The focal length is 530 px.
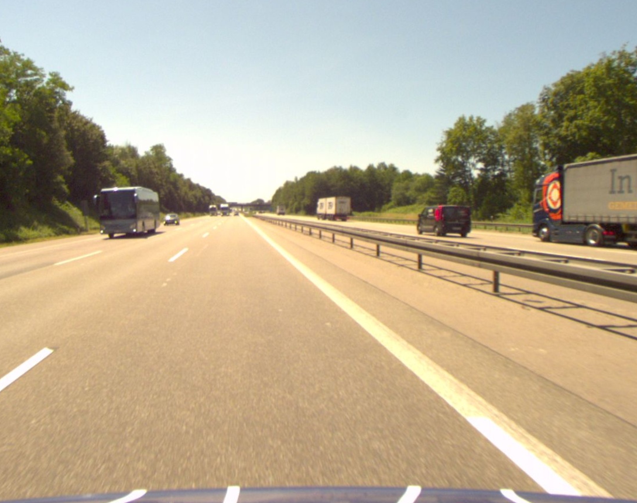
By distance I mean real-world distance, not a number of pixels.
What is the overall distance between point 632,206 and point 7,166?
39.6 meters

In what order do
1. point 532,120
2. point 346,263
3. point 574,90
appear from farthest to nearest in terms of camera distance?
point 532,120 > point 574,90 > point 346,263

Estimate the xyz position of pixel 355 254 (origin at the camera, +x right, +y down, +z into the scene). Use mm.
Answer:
(1037, 88, 19379)

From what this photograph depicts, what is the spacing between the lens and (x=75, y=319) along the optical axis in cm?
822

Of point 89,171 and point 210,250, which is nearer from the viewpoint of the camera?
point 210,250

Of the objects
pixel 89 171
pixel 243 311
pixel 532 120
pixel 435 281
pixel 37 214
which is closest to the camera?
pixel 243 311

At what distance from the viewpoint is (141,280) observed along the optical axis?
1285 cm

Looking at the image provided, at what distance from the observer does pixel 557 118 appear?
237 ft

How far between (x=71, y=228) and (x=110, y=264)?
30342 millimetres

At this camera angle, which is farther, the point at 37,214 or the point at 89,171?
the point at 89,171

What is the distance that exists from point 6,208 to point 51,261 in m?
24.3

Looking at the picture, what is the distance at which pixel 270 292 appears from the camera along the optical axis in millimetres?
10874

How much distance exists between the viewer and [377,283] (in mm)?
12020

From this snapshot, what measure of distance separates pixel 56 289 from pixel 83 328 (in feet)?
15.1

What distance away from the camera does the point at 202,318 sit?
8260 millimetres

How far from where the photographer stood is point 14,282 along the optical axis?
12566 mm

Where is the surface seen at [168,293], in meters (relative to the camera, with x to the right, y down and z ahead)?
(-3.19, 0.87, 10.61)

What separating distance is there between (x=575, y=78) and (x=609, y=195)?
175ft

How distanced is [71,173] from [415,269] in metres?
55.4

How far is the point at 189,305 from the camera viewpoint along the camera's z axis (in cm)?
940

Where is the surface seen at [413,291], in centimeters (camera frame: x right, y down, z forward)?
(169, 77, 1109)

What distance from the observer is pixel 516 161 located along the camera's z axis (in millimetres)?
83657
